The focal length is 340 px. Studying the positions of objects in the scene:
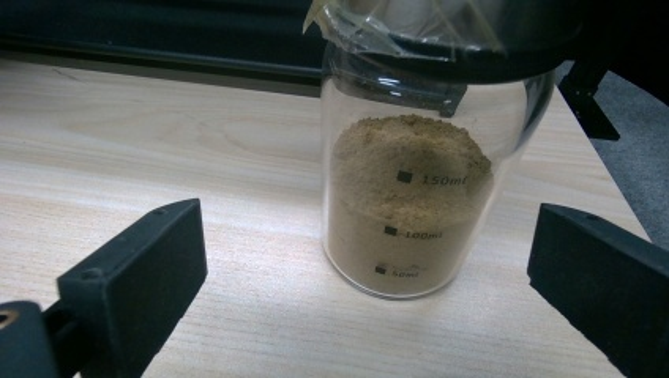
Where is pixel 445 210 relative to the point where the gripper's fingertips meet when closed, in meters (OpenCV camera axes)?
(0.029, 0.001, 0.003)

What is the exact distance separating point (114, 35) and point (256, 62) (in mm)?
132

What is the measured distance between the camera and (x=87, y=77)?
27.3 cm

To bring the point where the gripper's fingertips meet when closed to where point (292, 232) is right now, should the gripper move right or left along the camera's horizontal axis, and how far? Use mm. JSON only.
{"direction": "left", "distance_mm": 30}

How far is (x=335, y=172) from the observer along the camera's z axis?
12.3 centimetres

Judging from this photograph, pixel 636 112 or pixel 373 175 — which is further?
pixel 636 112

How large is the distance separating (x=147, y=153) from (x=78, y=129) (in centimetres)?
5.8

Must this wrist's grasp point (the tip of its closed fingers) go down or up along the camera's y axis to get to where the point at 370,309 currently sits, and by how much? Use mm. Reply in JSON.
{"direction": "down", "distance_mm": 45}

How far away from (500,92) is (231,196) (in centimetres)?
14.4

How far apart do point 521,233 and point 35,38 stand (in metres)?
0.384

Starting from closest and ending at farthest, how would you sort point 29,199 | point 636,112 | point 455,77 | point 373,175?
1. point 455,77
2. point 373,175
3. point 29,199
4. point 636,112

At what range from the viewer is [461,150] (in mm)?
99

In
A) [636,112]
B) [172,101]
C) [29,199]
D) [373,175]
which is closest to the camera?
[373,175]

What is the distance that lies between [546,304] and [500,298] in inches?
0.79

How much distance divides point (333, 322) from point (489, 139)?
94 millimetres

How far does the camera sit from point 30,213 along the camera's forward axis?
174mm

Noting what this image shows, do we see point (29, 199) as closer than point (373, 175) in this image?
No

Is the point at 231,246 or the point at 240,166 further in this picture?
the point at 240,166

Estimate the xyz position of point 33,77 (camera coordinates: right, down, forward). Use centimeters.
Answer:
(-23.7, -8.8, 26.9)

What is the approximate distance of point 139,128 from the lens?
22.9 centimetres

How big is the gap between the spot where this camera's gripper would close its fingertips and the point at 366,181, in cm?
0.9

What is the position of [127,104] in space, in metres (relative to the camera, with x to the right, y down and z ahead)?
(-0.151, -0.061, 0.248)

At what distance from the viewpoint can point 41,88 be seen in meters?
0.257

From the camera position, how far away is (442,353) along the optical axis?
0.442ft

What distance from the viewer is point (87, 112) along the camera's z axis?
0.239 metres

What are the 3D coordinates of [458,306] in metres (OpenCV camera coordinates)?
(0.054, 0.052, 0.150)

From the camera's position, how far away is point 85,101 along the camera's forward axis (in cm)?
24.9
